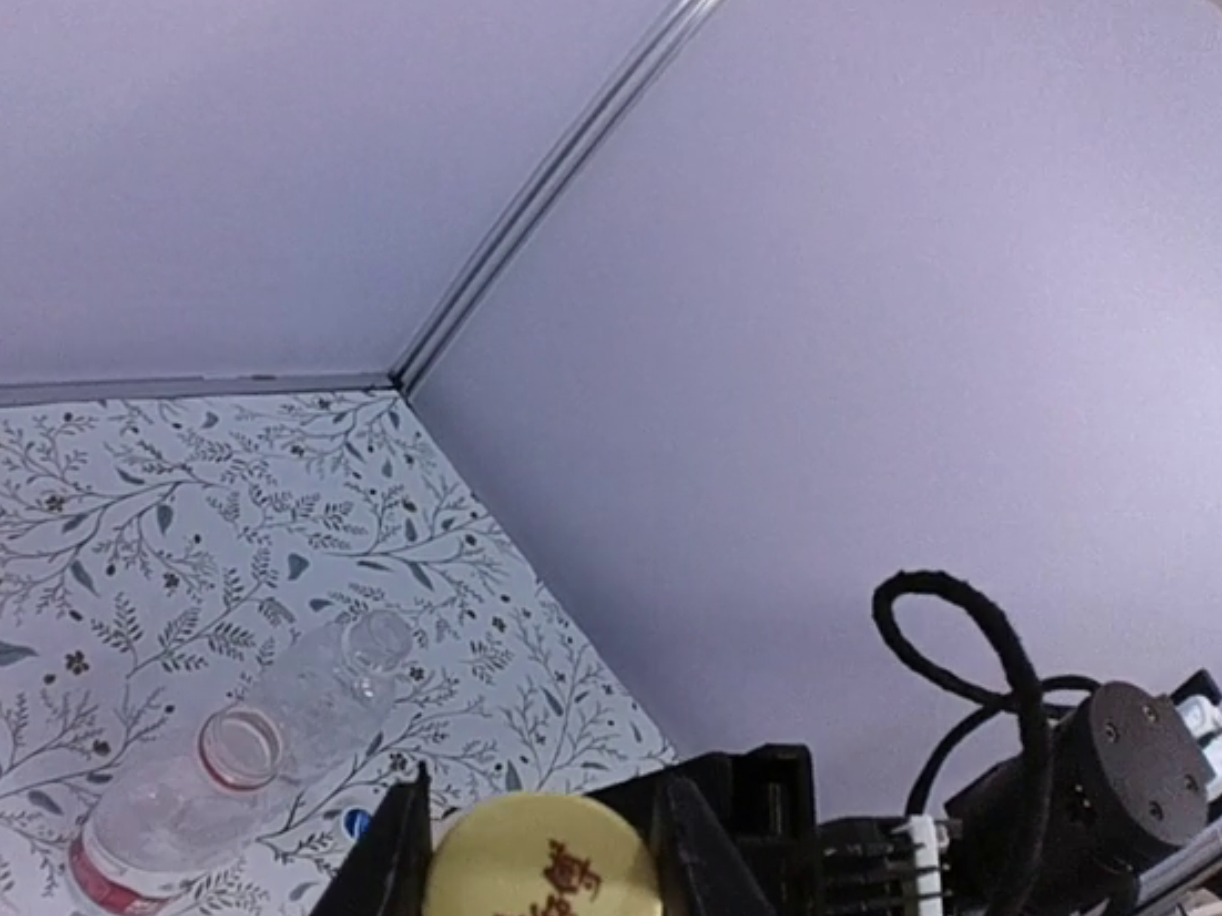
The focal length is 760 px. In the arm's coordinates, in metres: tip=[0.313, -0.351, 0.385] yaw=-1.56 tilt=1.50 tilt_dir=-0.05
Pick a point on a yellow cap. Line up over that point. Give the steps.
Yellow cap: at (542, 883)
Going straight down, the gripper lands at: (540, 814)
Error right in the image ≈ -0.003 m
Error up in the image ≈ -0.013 m
Image right, in the arm's axes = (cos(yaw), sin(yaw)) = (cos(-1.56), sin(-1.56)) = (0.011, -1.000)
Image up, in the arm's axes = (-sin(yaw), cos(yaw)) = (1.000, 0.011)
Move = error right * image right + error up * image up = -0.003 * (0.011, -1.000) + (-0.013) * (1.000, 0.011) = (-0.013, 0.003) m
Target = tip + move = (0.313, -0.351) + (-0.013, 0.003) = (0.300, -0.348) m
Distance to move = sqrt((-0.013)^2 + 0.003^2) = 0.013 m
Lined up before the move (within 0.02 m)? 0.013 < 0.02, so yes
